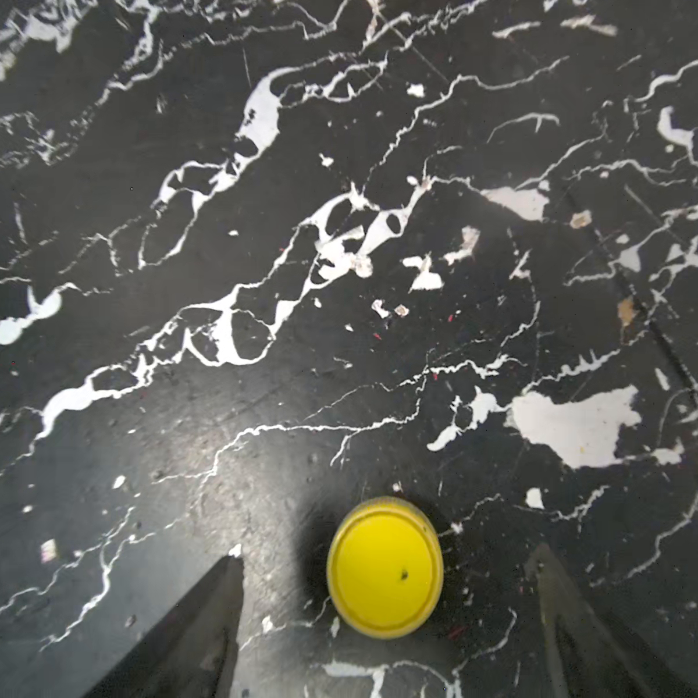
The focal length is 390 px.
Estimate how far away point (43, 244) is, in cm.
13.7
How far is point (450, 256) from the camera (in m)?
0.132
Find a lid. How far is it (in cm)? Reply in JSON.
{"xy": [385, 568], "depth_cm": 10.9}
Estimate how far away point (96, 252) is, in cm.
13.6
